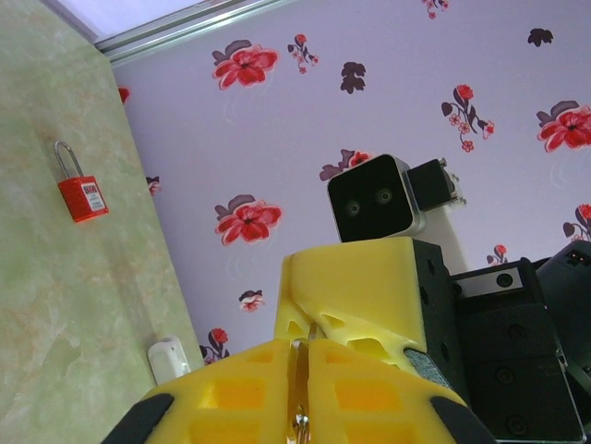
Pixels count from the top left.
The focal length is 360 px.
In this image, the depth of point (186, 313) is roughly 0.58 m.
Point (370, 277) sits 0.10 m from the camera.
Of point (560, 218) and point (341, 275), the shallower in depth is point (341, 275).
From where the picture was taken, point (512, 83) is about 0.63 m away.
